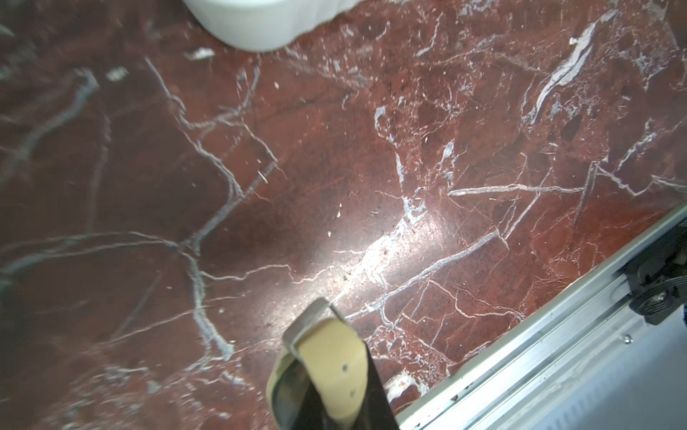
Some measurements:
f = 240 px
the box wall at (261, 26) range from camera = 4.7 in
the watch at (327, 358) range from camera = 2.5 in
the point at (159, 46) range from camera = 5.8 in
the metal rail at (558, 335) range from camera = 9.3 in
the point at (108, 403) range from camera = 6.3 in
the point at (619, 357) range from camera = 9.9 in
